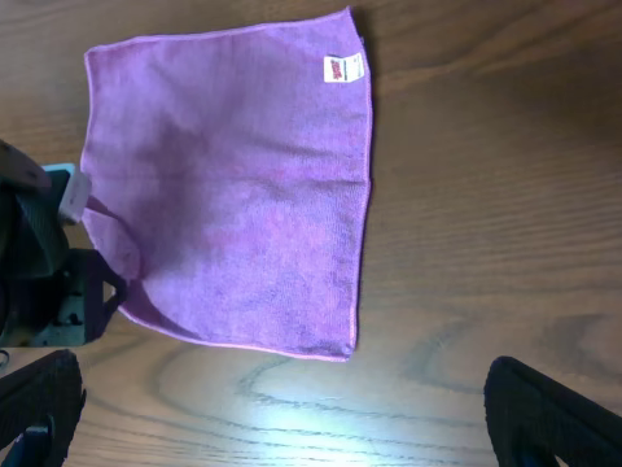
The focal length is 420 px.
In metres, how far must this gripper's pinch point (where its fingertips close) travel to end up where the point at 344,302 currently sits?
0.24

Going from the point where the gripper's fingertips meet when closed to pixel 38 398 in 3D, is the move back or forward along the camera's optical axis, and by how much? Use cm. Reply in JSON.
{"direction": "back", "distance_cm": 1.8}

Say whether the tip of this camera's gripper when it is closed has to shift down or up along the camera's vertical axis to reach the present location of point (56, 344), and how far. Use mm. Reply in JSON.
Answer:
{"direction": "down", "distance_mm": 39}

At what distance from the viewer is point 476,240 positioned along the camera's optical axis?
12.16 inches

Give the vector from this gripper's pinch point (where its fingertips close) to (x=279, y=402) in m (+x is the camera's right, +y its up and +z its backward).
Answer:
(-0.019, -0.102, -0.244)

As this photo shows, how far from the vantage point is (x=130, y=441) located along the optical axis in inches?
14.85

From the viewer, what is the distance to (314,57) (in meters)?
0.36

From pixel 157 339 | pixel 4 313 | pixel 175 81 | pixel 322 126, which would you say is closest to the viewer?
pixel 4 313

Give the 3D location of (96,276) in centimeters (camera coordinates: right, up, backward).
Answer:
(-15.2, -3.1, -28.6)

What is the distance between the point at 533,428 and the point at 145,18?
48.7cm

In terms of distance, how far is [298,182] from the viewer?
1.160 feet

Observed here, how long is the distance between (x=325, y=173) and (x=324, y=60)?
99 millimetres

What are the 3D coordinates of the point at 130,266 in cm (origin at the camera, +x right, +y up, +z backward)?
(-17.5, -3.2, -39.3)

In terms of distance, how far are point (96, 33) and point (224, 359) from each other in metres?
0.38

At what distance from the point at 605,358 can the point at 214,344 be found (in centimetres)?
28.4

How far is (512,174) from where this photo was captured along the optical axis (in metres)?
0.31

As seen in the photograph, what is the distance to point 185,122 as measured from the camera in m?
0.40

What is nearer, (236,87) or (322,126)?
(322,126)

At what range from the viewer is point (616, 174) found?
28.8 centimetres

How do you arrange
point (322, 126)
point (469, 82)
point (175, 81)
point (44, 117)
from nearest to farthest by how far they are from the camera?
point (469, 82) < point (322, 126) < point (175, 81) < point (44, 117)

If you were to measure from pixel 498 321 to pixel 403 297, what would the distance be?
6.5 cm

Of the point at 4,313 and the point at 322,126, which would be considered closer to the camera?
the point at 4,313

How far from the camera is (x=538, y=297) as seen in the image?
0.961 feet

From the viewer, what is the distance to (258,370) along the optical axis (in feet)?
1.14

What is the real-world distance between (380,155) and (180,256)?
19.9 cm

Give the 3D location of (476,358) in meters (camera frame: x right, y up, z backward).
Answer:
(0.114, -0.087, -0.300)

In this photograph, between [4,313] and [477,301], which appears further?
[477,301]
